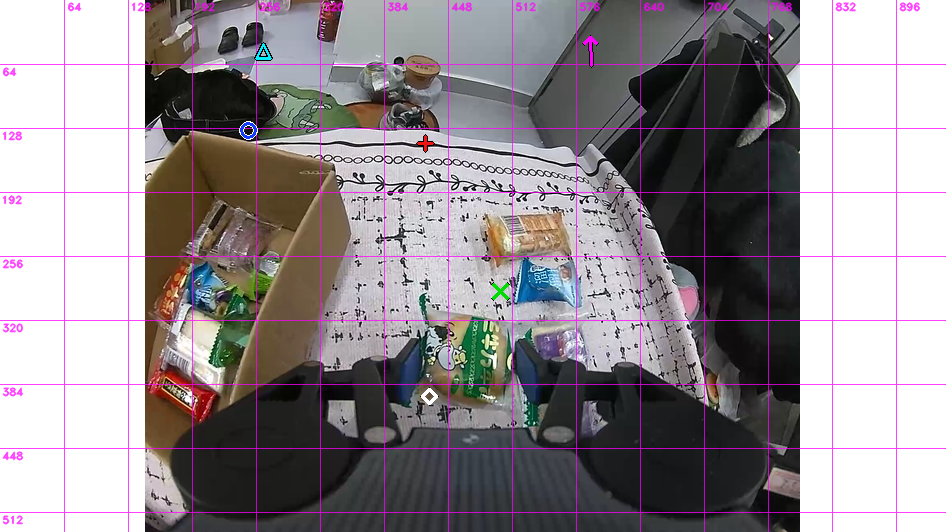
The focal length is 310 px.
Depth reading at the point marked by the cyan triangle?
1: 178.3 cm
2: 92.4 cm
2: 92.4 cm
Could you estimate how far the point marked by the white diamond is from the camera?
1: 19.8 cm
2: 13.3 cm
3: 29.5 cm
2: 13.3 cm
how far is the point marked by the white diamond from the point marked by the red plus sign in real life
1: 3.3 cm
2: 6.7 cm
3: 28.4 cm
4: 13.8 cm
3: 28.4 cm
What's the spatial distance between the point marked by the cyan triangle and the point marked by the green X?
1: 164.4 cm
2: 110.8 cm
1: 164.4 cm
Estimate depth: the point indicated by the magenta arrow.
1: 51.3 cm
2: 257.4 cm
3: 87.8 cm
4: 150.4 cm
3: 87.8 cm
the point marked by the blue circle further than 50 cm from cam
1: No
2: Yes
2: Yes
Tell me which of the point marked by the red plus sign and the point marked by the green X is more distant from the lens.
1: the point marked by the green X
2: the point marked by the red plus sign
2: the point marked by the red plus sign
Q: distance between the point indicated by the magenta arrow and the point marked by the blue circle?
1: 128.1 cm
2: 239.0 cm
1: 128.1 cm
